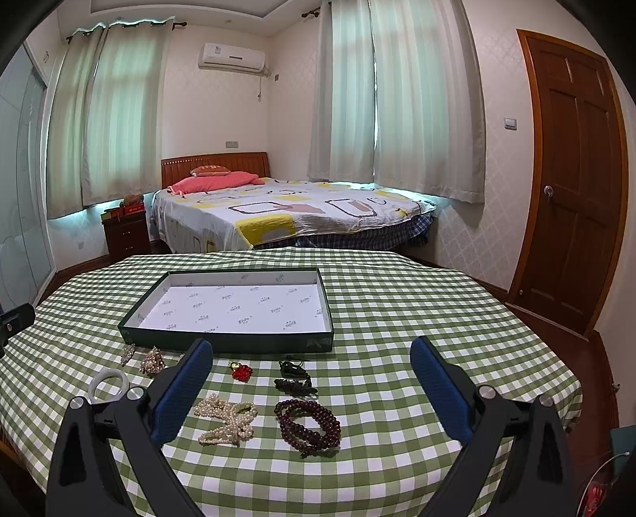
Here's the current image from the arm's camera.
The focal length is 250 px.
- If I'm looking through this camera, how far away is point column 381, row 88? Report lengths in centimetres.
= 158.2
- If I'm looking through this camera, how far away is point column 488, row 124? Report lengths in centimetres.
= 115.7
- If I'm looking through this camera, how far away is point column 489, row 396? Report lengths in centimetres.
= 5.8
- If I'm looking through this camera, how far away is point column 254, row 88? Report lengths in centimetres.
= 256.4
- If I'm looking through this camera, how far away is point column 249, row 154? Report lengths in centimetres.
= 279.7
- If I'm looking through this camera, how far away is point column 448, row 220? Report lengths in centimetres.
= 157.8
